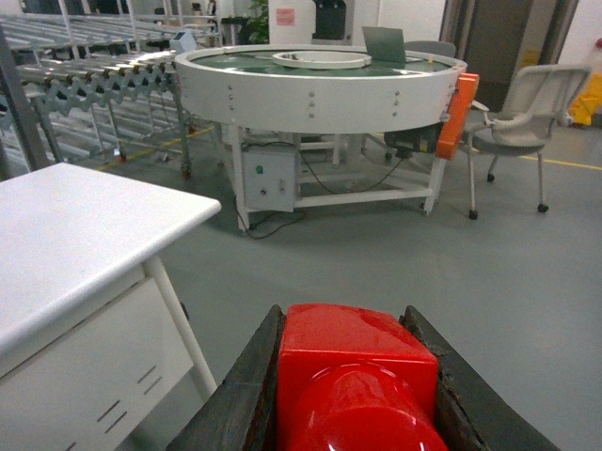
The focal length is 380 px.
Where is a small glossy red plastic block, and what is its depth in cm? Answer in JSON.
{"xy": [358, 378], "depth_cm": 6.9}
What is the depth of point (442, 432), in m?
0.07
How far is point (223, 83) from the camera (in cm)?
169.6
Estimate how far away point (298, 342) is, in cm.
7.7
